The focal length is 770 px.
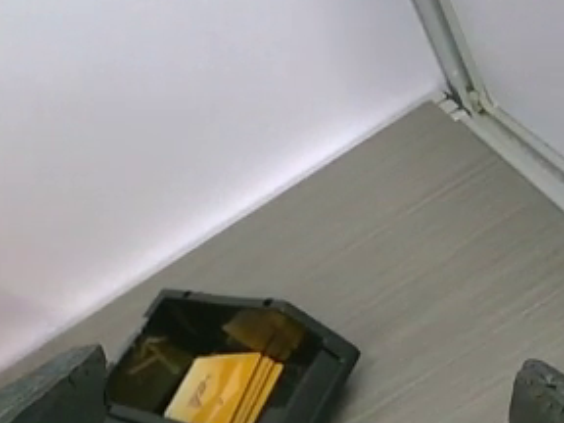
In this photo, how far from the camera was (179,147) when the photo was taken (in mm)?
798

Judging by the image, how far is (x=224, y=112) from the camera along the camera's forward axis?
2.597 feet

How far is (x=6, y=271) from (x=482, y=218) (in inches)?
19.42

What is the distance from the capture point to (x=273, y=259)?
0.728 meters

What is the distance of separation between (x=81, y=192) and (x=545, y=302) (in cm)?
47.7

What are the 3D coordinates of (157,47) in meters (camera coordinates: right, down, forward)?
(-0.117, -0.153, 0.745)

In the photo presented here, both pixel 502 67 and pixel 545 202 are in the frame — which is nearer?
pixel 545 202

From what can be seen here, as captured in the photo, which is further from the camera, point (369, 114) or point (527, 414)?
point (369, 114)

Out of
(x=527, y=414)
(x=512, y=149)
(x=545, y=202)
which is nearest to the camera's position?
(x=527, y=414)

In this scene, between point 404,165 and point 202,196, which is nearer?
point 404,165

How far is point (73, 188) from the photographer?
790 millimetres

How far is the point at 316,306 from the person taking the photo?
0.652m

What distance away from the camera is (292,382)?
22.88 inches

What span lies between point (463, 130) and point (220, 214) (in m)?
0.272

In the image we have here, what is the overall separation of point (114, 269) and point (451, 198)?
380 millimetres

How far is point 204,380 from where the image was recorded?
625 mm

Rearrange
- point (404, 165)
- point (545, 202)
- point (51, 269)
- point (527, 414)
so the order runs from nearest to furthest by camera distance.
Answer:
point (527, 414), point (545, 202), point (404, 165), point (51, 269)

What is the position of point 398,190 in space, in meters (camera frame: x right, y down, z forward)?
(0.108, -0.018, 0.711)

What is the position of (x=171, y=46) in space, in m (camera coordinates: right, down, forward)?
(-0.104, -0.155, 0.749)

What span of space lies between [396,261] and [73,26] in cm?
36.2

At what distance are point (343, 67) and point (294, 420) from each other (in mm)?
411

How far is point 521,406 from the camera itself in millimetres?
136

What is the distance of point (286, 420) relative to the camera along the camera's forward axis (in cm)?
51.1
